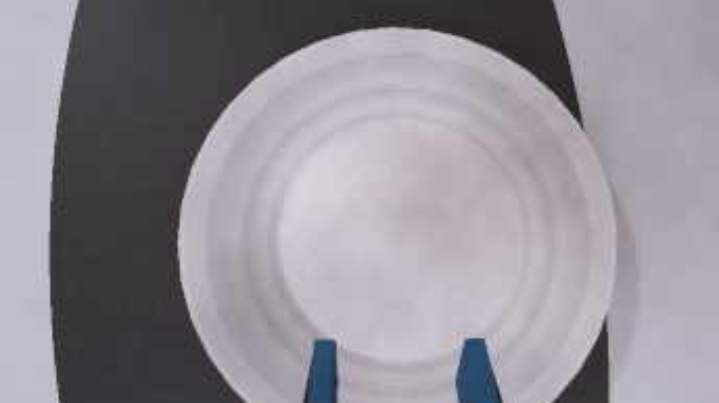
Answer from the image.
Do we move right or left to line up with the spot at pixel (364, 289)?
left
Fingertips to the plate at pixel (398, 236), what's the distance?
7.1 centimeters
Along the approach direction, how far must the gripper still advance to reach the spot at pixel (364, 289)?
5.6 centimeters
